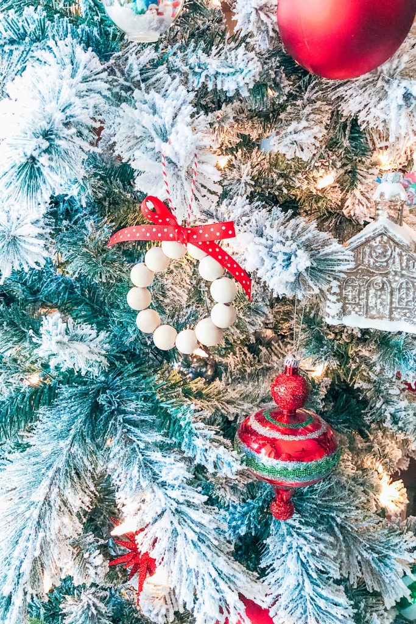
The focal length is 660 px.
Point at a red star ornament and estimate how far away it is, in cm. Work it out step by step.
Location: (135, 561)
Edge pixels: (126, 534), (139, 603)
Size in pixels = √((139 − 126)² + (603 − 534)²) = 70 px
Physical size ≈ 7.3 cm
Depth = focal length × physical size / size in pixels = 660 × 7.3 / 70 = 68.8 cm
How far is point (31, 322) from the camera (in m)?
0.63
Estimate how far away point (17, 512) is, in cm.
53.2
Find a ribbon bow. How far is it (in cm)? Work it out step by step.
Location: (184, 236)
Edge pixels: (123, 228), (251, 280)
Size in pixels = √((251 − 123)² + (280 − 228)²) = 138 px
Physical size ≈ 11.0 cm
Depth = focal length × physical size / size in pixels = 660 × 11.0 / 138 = 52.6 cm
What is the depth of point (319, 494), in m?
0.69
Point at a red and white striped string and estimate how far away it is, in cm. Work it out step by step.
Location: (191, 186)
Edge pixels: (170, 141), (188, 225)
Size in pixels = √((188 − 170)² + (225 − 141)²) = 86 px
Physical size ≈ 6.4 cm
Depth = focal length × physical size / size in pixels = 660 × 6.4 / 86 = 49.1 cm
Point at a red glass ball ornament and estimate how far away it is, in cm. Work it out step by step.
Location: (287, 441)
Edge pixels: (287, 358), (287, 518)
Size in pixels = 518 − 358 = 160 px
Physical size ≈ 14.0 cm
Depth = focal length × physical size / size in pixels = 660 × 14.0 / 160 = 57.8 cm
